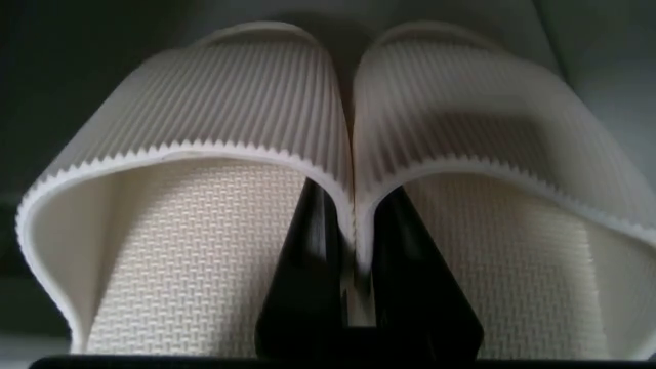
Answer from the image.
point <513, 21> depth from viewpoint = 23 centimeters.
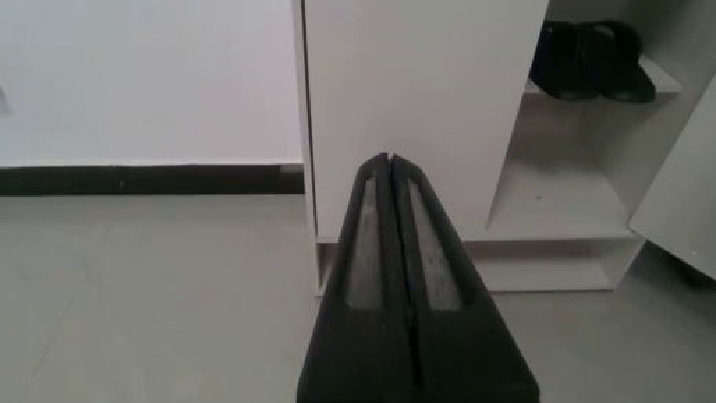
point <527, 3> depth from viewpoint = 50 centimeters.
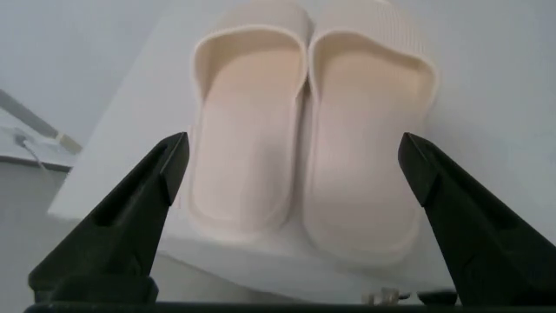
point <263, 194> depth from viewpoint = 22 centimeters.
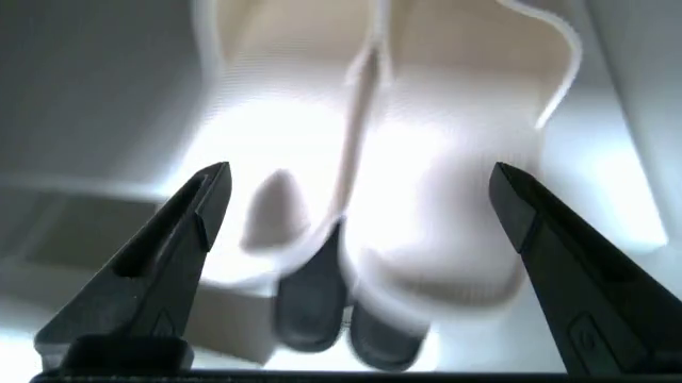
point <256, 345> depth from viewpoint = 35 centimeters.
